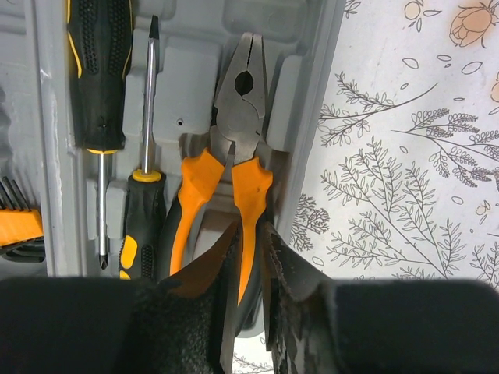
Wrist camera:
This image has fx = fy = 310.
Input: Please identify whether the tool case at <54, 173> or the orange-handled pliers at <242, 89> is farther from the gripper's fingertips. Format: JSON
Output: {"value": "tool case"}
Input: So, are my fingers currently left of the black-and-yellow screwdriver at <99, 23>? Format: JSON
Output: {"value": false}
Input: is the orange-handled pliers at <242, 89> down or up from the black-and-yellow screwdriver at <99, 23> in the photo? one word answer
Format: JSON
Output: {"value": "down"}
